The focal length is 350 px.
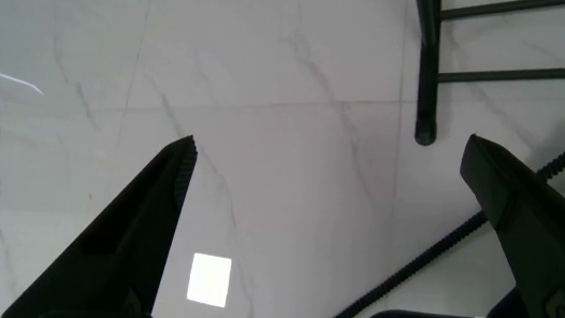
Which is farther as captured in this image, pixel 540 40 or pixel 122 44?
pixel 122 44

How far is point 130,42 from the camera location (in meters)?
1.089

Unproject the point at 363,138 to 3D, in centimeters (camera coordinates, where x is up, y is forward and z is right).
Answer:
(4.3, 72.5, 17.1)

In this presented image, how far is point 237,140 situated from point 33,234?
708 mm

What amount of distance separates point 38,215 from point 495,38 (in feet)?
4.197

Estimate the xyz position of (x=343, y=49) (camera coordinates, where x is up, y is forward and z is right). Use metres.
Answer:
(0.249, 0.792, 0.140)

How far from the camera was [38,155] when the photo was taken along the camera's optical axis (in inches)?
44.27

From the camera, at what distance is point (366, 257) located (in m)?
0.673

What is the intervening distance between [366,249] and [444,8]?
20.96 inches

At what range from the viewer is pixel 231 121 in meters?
0.868

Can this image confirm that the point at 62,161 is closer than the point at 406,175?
No

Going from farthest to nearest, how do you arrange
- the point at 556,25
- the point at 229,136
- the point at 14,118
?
the point at 14,118, the point at 229,136, the point at 556,25

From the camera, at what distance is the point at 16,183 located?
44.70 inches

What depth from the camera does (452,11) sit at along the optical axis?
699 mm

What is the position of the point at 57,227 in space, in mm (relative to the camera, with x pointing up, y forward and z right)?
(-195, 1022, -640)

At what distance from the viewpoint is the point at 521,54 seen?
2.085 ft

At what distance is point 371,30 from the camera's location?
0.776m

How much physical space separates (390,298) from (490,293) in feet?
0.558

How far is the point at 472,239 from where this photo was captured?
60.5cm

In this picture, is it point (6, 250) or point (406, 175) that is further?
point (6, 250)

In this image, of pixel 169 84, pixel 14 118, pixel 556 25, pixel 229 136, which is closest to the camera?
pixel 556 25

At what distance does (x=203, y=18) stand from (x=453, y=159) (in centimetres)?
76.2

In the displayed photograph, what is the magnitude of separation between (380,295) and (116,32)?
1080 millimetres
